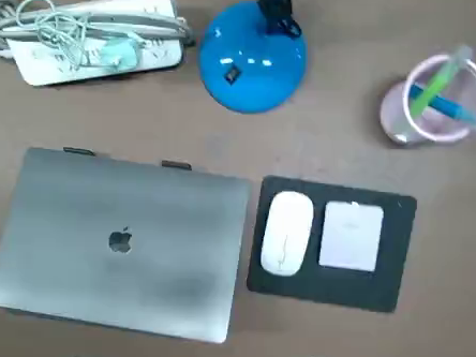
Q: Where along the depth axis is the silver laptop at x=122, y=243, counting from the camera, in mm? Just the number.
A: 527
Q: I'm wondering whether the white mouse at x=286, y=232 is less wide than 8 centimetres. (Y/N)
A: Y
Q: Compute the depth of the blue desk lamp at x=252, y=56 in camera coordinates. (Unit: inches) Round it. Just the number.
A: 21
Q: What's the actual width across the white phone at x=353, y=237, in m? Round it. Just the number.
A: 0.08
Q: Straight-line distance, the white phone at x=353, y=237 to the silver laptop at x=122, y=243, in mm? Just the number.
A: 304
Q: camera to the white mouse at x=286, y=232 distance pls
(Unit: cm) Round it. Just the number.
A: 54
